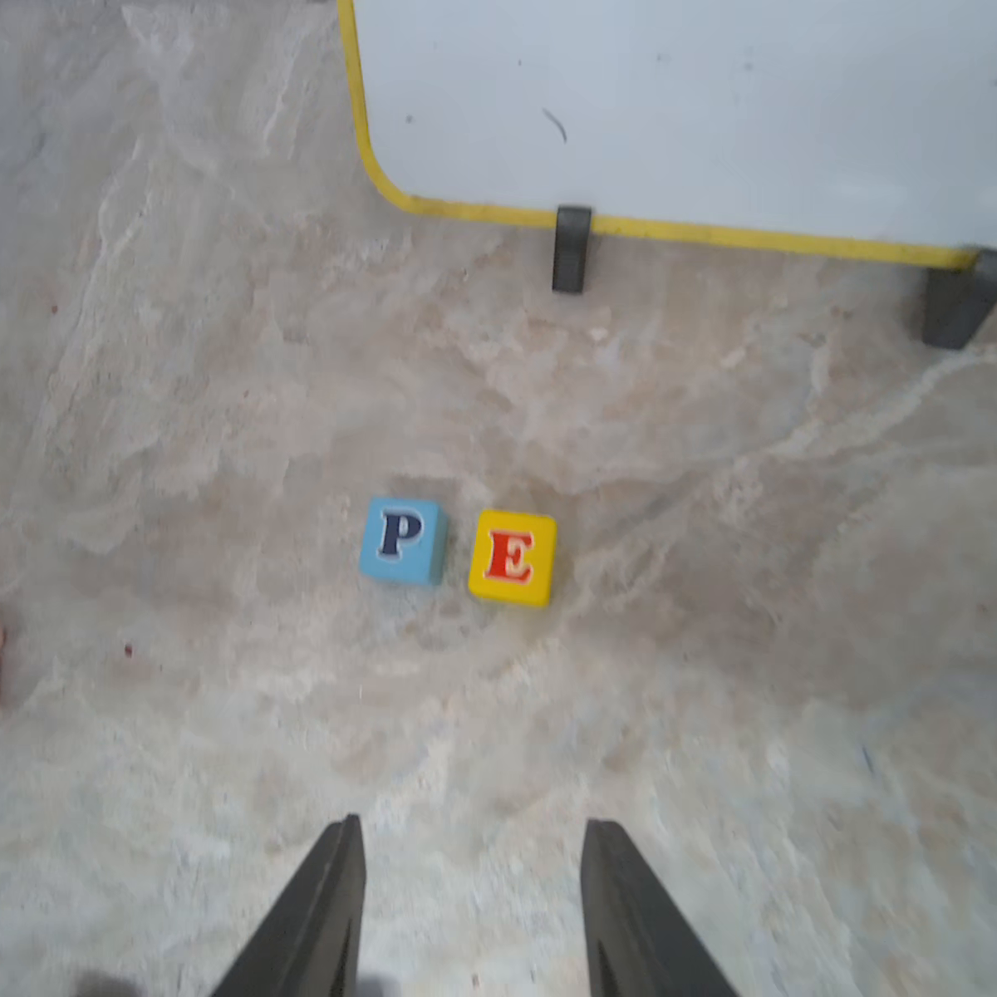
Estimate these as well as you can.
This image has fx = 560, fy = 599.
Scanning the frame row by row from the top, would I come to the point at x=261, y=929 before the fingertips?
No.
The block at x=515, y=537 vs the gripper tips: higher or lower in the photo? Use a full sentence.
The block at x=515, y=537 is higher in the photo.
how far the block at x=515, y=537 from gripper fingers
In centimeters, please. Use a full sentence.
From the end effector fingertips to the block at x=515, y=537 it is 12.4 cm.
